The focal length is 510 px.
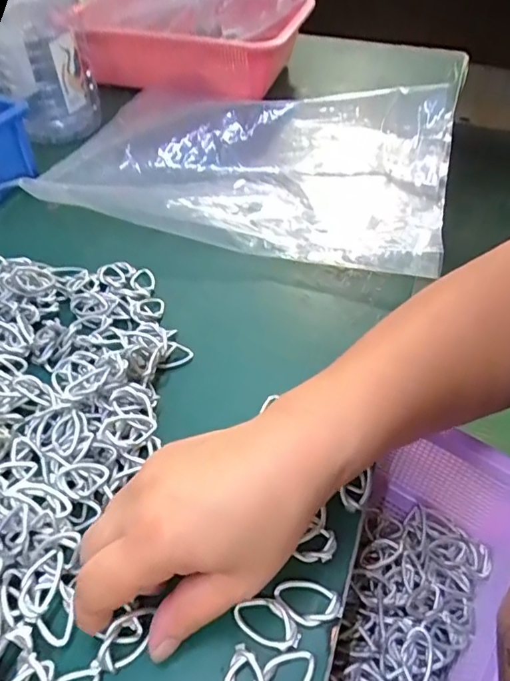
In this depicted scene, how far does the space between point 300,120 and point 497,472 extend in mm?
425

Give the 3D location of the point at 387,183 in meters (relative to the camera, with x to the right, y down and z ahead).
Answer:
(0.133, -0.157, 0.512)

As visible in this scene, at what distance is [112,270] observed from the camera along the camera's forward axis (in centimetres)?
41.8

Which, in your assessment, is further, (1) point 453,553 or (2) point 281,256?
(2) point 281,256

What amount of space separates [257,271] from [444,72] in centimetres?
49.8

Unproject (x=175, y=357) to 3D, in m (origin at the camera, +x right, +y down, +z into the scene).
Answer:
(-0.056, 0.012, 0.361)

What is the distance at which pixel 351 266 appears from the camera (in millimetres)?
424

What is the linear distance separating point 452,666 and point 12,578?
25.5cm

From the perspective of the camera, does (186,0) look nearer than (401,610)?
No

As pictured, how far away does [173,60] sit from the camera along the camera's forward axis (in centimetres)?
60.6

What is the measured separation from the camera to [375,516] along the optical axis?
1.219 feet

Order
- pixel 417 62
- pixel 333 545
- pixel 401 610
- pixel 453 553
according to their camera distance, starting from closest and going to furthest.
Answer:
1. pixel 333 545
2. pixel 401 610
3. pixel 453 553
4. pixel 417 62

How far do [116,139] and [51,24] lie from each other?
0.159m

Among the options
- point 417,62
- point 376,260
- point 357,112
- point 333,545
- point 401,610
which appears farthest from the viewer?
point 417,62

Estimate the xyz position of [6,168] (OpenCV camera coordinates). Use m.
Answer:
(-0.235, -0.163, 0.485)

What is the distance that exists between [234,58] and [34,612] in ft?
1.829

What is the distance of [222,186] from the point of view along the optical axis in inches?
19.80

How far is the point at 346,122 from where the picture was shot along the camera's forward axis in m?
0.552

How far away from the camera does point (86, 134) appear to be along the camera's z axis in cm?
58.0

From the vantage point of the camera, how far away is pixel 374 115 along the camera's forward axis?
540 millimetres

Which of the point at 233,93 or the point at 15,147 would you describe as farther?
the point at 233,93

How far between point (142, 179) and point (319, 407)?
35.5cm

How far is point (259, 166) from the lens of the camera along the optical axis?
0.538 metres
